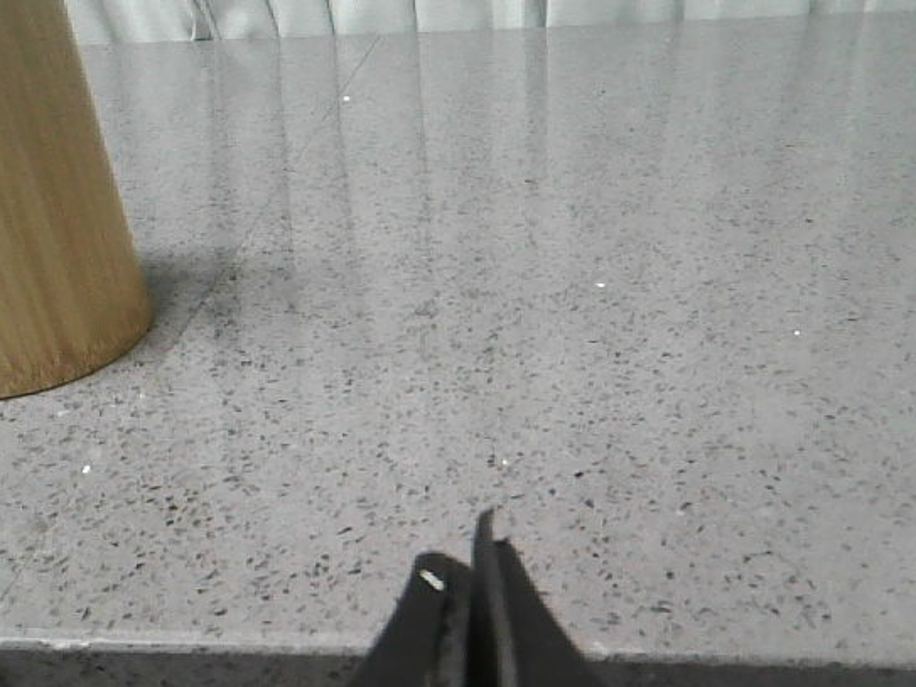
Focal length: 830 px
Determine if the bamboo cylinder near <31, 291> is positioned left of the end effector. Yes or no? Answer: Yes
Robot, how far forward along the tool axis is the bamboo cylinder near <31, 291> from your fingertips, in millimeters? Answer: 145 mm
